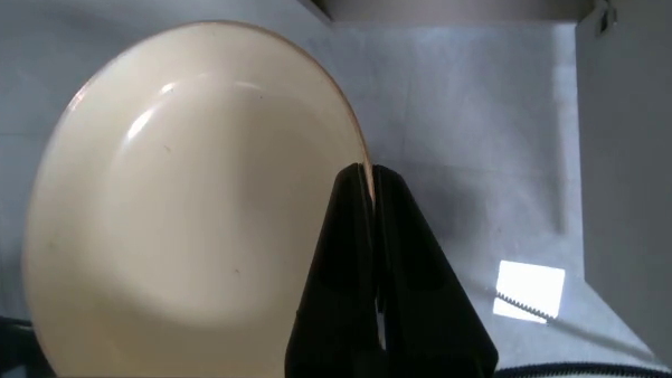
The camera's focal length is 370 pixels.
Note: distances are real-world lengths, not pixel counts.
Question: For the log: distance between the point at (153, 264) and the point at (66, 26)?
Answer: 26.6 inches.

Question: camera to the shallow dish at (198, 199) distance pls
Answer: 6.9 inches.

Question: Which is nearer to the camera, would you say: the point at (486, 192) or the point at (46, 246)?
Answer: The point at (46, 246).

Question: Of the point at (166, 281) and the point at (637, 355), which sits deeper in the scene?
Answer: The point at (637, 355).

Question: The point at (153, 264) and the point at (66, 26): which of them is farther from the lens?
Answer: The point at (66, 26).

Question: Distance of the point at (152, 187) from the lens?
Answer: 6.9 inches.

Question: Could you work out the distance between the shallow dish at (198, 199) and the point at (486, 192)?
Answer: 25.6 inches.

